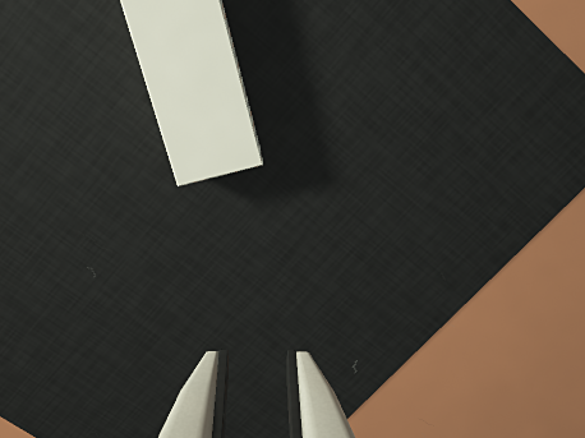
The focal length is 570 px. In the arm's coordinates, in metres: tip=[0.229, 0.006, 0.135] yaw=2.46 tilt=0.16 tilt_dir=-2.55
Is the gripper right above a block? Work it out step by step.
Block: at (182, 37)
Spot straight below the gripper: (244, 180)
Error right in the picture ≈ -0.027 m
Error up in the picture ≈ 0.073 m
Picture right, in the arm's axes = (cos(yaw), sin(yaw)) = (cos(2.46), sin(2.46)) = (-0.777, 0.630)
Picture up, in the arm's axes = (-sin(yaw), cos(yaw)) = (-0.630, -0.777)
Move = error right · picture right + error up · picture up = -0.027 · (-0.777, 0.630) + 0.073 · (-0.630, -0.777) = (-0.025, -0.074) m
New position = tip + move = (0.229, 0.006) + (-0.025, -0.074) = (0.204, -0.068) m
Distance to move = √((-0.025)² + (-0.074)²) = 0.078 m
Lined up (within 0.02 m)? 0.078 ≥ 0.02, so no
